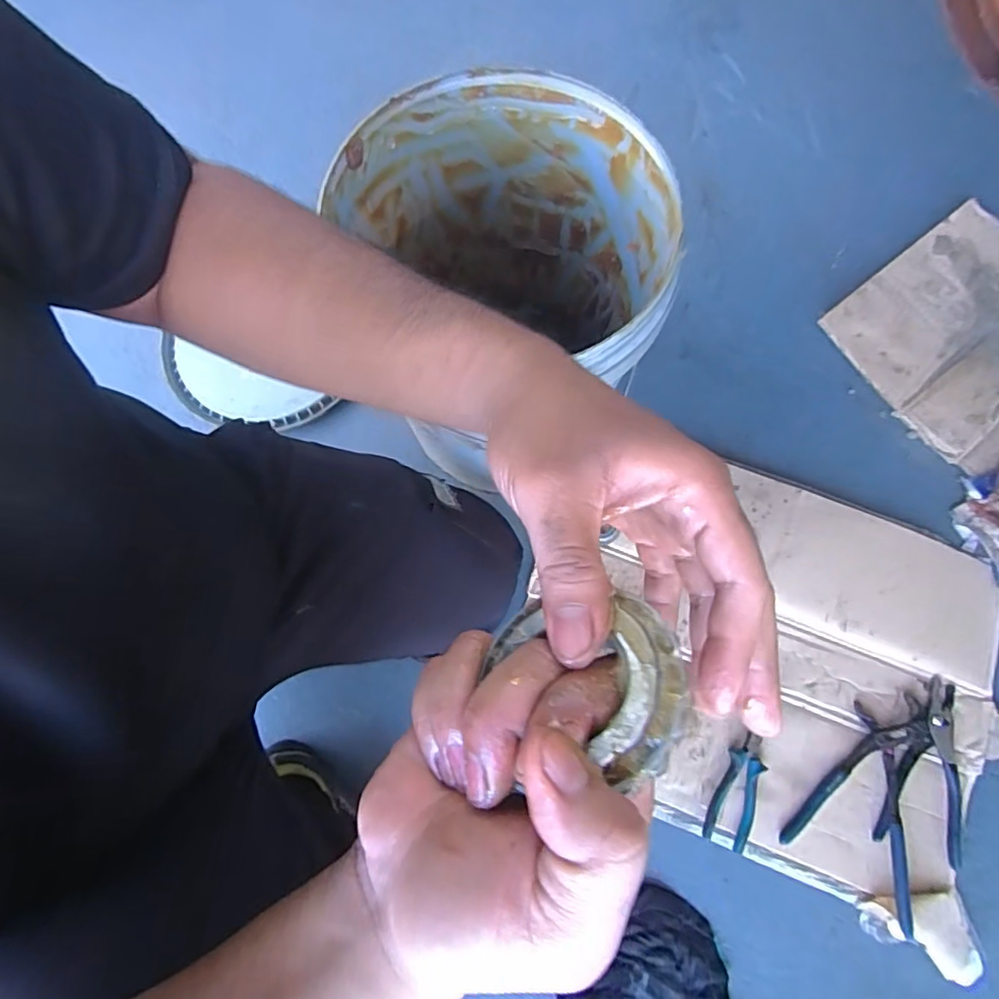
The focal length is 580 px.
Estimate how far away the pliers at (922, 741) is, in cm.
70.4
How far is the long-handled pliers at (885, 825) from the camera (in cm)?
70.5
